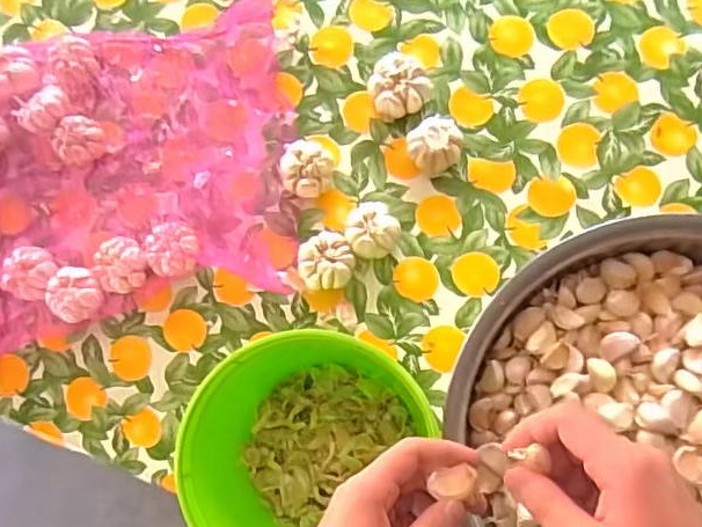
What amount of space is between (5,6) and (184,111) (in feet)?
0.886

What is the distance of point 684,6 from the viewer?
725 millimetres

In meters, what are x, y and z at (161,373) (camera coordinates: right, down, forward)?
(-0.205, 0.120, 0.698)

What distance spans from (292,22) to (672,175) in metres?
0.439

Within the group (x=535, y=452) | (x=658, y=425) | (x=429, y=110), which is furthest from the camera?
(x=429, y=110)

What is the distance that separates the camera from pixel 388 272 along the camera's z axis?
69.2 centimetres

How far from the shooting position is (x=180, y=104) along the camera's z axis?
29.65 inches

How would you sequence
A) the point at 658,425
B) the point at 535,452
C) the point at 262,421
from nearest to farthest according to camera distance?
the point at 535,452 < the point at 658,425 < the point at 262,421

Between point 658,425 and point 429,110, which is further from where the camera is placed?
point 429,110

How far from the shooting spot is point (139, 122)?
29.61 inches

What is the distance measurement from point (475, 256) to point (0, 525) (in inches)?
51.96

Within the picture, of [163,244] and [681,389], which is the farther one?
[163,244]

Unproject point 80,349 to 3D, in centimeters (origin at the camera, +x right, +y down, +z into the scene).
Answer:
(-29.7, 9.6, 71.2)

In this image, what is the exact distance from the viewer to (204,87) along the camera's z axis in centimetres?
75.5

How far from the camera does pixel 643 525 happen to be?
318mm

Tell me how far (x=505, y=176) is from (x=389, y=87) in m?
0.153

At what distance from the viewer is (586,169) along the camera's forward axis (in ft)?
2.279

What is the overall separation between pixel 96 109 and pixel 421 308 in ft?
1.401

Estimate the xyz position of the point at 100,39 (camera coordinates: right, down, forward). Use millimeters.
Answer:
(-285, -250, 778)

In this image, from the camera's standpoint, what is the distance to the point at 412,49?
29.23 inches

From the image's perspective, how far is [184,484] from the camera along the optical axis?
0.524 m

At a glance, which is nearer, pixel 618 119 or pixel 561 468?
pixel 561 468

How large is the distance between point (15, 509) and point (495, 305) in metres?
1.340
